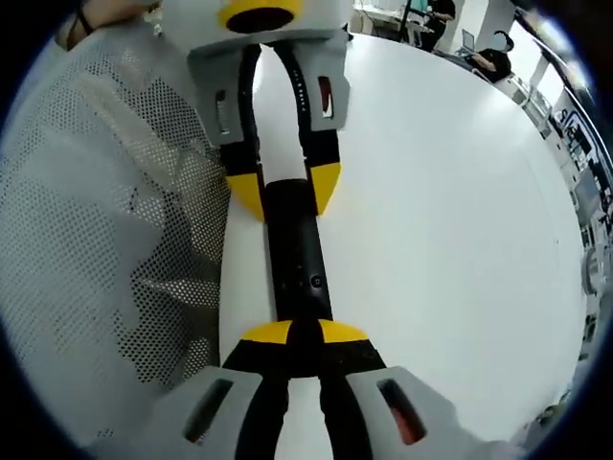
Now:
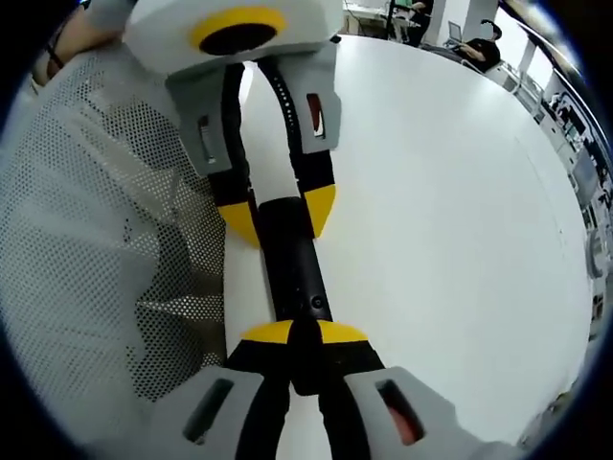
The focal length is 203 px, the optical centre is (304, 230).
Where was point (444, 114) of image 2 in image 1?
[451, 116]
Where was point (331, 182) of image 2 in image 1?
[337, 160]
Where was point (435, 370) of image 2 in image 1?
[432, 364]
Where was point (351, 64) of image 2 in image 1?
[363, 62]
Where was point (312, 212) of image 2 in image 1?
[317, 187]
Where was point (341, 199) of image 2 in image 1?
[346, 185]
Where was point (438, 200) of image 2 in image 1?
[441, 195]
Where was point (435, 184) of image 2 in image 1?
[439, 179]
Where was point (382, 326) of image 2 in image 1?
[382, 313]
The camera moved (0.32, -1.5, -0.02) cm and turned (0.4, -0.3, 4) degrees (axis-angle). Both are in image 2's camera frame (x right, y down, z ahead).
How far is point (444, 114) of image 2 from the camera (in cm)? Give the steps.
In image 1: (451, 116)
Lens distortion: too large to triangulate
Depth by eye ≈ 23.2 cm
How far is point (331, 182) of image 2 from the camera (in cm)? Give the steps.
In image 1: (337, 160)
Lens distortion: small
Without the rotation = (337, 160) rotated by (-0.4, 0.3, -4) degrees = (333, 159)
Disparity in y = 159 - 182 = -23 px
Pixels from centre = 159 - 230 = -71 px
Depth = (focal length × move down - pixels from centre × move ahead) / disparity = (203 × (-1.5) - (-71) × (-0.02)) / (-23) = (-304.5 - 1.42) / (-23) = -305.92 / (-23) = 13.3 cm
